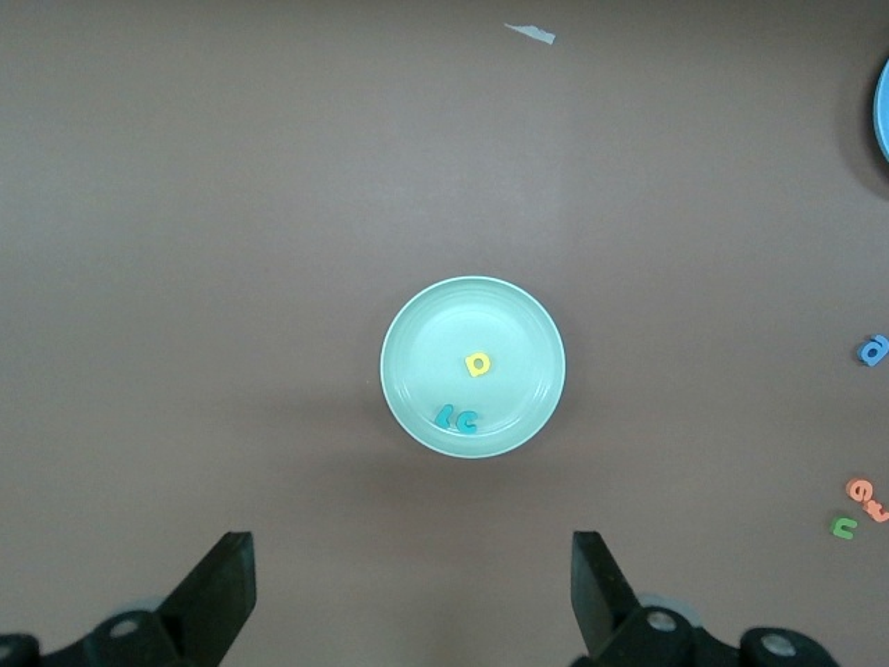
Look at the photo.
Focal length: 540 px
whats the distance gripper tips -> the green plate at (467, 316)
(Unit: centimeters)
43.3 centimeters
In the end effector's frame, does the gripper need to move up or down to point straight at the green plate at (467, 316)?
up
